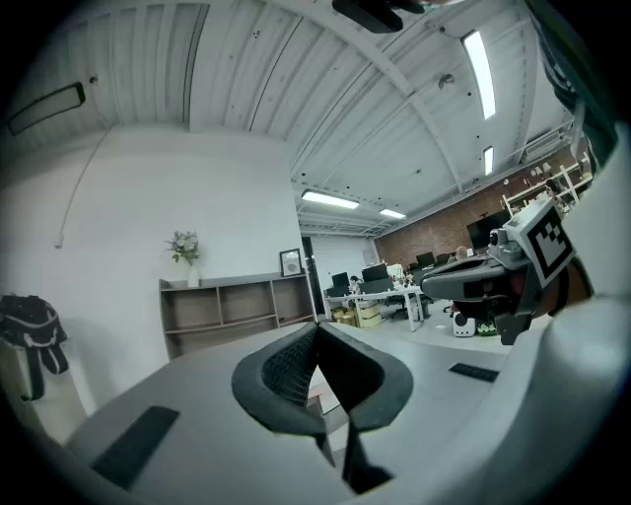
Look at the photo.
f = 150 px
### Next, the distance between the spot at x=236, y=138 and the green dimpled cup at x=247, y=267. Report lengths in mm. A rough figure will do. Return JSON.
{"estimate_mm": null}

### What's the depth to the spot at x=250, y=225, in mm? A rough figure will do. Return JSON.
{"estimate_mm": 906}

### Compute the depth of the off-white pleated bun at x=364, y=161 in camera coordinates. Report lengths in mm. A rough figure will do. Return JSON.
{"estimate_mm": null}

### hey which is further back, the spot at x=321, y=222 or the spot at x=278, y=215
Return JSON.
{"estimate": "spot at x=321, y=222"}

### Give a pixel on a shelf, and its distance along the optical axis in mm. Return JSON.
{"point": [232, 309], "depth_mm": 717}

